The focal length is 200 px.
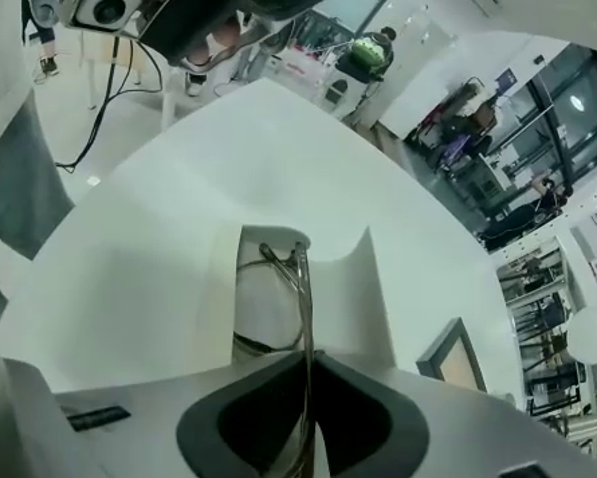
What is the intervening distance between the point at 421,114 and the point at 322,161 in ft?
10.390

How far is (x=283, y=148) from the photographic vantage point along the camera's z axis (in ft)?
0.722

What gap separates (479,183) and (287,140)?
4151mm

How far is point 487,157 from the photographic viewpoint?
2463mm

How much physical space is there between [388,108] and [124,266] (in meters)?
3.306

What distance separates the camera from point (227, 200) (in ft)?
0.485

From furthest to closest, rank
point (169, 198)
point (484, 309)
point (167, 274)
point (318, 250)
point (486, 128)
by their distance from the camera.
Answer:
point (486, 128) > point (484, 309) > point (318, 250) > point (169, 198) > point (167, 274)

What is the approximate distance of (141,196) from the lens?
0.118 m

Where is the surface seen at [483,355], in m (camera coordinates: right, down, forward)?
(0.278, 0.174, 0.208)

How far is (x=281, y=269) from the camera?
14.6 cm

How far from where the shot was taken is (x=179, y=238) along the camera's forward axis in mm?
116

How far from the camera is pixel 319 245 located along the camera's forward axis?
0.551ft

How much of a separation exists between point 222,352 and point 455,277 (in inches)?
13.59

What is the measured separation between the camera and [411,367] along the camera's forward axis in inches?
5.58

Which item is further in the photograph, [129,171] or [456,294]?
[456,294]

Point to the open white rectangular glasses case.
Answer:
[354, 289]

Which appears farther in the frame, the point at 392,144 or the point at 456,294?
the point at 392,144

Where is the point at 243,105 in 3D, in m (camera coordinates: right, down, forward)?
(-0.073, -0.175, 0.237)
